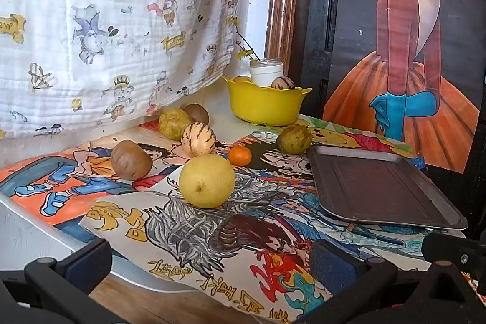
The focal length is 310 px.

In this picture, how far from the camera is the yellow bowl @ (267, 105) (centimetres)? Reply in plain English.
Roughly 67.1 centimetres.
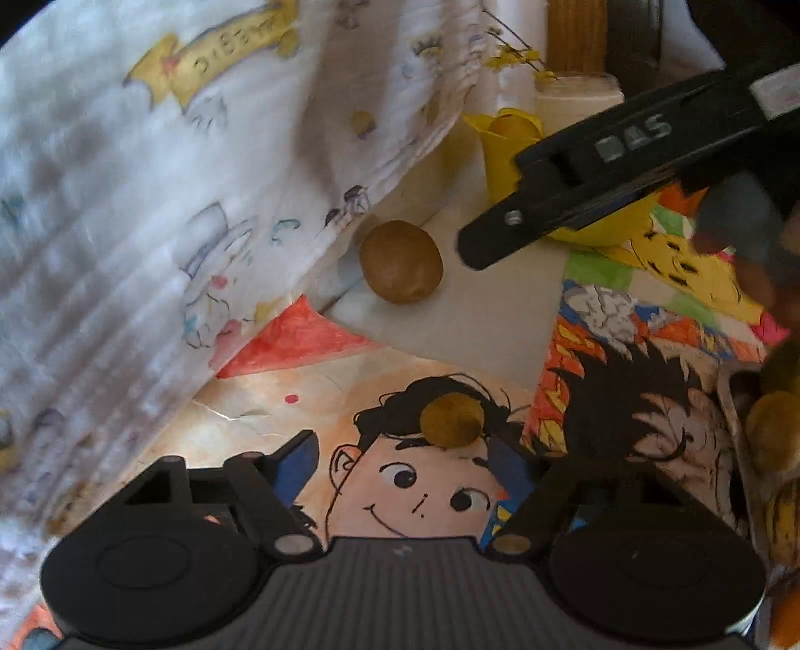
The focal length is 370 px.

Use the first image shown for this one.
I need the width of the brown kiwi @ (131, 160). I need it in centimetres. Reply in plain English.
About 5.0 centimetres.
